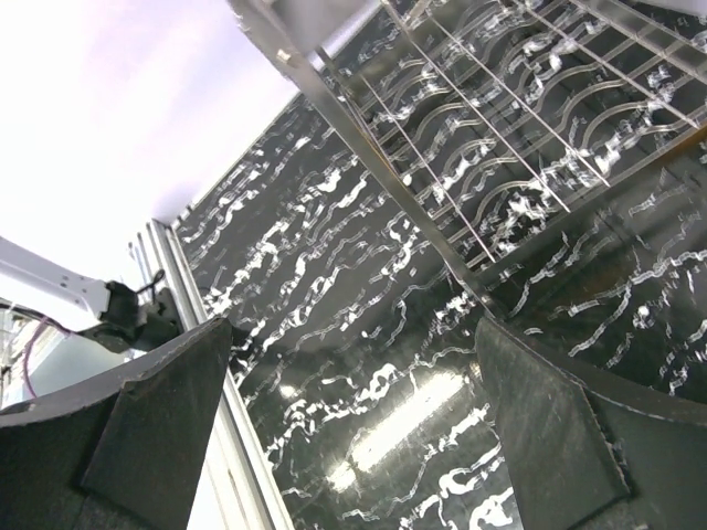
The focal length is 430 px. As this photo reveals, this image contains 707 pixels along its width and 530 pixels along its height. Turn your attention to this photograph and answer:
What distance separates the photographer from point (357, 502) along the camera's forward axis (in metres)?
0.45

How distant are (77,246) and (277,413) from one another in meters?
0.62

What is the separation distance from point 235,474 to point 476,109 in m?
0.56

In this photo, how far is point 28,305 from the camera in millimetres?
520

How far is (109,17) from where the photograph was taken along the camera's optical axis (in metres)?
0.66

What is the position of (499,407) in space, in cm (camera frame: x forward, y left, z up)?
(12.6, -4.1, -4.0)

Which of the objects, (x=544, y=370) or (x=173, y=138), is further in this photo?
(x=173, y=138)

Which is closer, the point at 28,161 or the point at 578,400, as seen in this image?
the point at 578,400

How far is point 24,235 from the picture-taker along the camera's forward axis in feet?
2.67

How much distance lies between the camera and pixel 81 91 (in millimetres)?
708

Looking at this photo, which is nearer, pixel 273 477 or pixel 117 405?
pixel 117 405

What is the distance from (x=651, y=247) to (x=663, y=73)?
0.20 m

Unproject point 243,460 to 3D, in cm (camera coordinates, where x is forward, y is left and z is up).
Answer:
(55.0, 14.6, -24.5)

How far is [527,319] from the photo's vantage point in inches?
17.04

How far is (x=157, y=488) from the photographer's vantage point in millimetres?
94

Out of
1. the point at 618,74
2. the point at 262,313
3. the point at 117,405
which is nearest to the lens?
the point at 117,405

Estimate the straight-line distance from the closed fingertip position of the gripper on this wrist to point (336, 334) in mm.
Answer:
405

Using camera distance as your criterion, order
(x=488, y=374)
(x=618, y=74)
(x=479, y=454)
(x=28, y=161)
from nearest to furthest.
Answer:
(x=488, y=374), (x=479, y=454), (x=618, y=74), (x=28, y=161)

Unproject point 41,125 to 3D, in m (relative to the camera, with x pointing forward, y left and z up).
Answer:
(0.712, 0.527, 0.241)

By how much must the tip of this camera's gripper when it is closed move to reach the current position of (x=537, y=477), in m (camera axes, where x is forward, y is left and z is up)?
(-0.049, -0.044, -0.029)

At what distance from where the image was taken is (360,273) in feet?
1.85

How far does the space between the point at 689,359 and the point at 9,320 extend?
1.38 metres

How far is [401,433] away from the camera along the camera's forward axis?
45.6cm

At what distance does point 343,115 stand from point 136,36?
0.68 meters

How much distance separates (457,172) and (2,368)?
1137mm

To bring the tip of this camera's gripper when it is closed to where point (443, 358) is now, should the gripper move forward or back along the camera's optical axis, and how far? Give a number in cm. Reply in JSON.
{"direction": "forward", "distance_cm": 31.4}

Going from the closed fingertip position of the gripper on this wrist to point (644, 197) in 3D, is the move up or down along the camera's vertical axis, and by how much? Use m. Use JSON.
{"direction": "up", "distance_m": 0.090}
